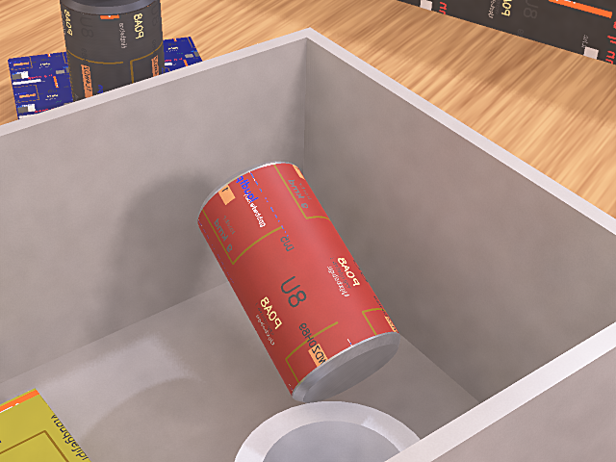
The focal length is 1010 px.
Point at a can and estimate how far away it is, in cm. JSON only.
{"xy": [296, 281], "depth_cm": 52.5}
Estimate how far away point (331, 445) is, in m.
0.548
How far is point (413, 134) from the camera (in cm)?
57.2
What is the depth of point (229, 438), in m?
0.587
